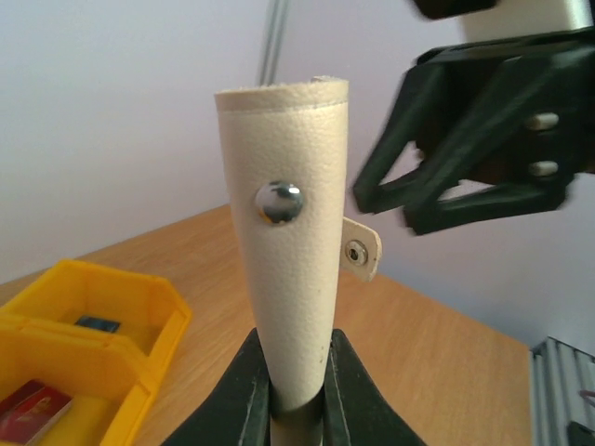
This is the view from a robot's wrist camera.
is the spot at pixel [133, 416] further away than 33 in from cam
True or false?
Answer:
false
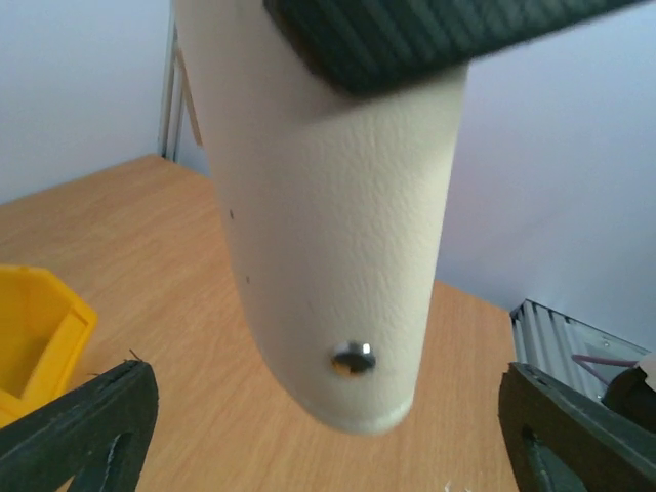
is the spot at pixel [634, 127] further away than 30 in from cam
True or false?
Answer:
false
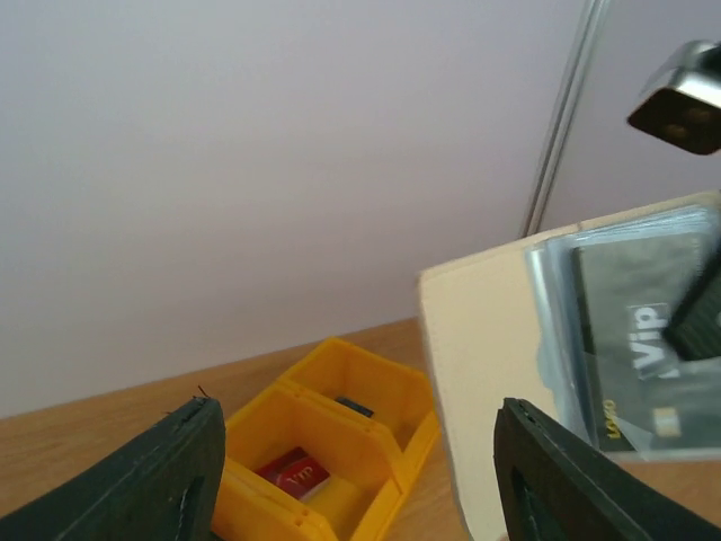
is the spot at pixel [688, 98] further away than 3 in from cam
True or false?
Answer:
true
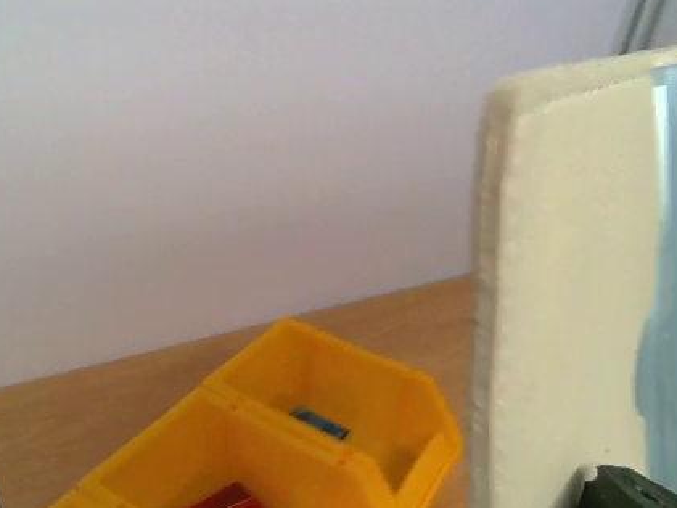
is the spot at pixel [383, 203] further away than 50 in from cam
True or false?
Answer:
false
